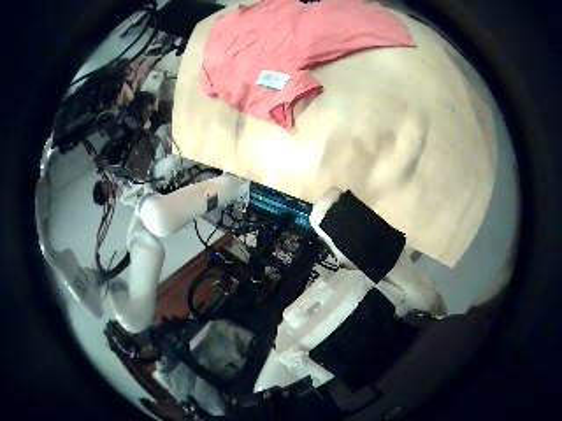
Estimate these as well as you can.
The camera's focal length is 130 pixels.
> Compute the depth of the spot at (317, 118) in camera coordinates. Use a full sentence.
Relative to the camera, the spot at (317, 118) sits at a depth of 24.0 centimeters.
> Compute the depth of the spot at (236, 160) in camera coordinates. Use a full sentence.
Relative to the camera, the spot at (236, 160) sits at a depth of 38.4 centimeters.
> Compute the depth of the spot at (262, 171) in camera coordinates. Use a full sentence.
Relative to the camera, the spot at (262, 171) sits at a depth of 35.7 centimeters.
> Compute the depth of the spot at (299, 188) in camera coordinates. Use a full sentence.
Relative to the camera, the spot at (299, 188) sits at a depth of 32.8 centimeters.
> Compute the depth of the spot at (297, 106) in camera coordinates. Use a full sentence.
Relative to the camera, the spot at (297, 106) sits at a depth of 24.5 centimeters.
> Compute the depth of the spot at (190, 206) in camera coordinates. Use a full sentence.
Relative to the camera, the spot at (190, 206) sits at a depth of 29.5 centimeters.
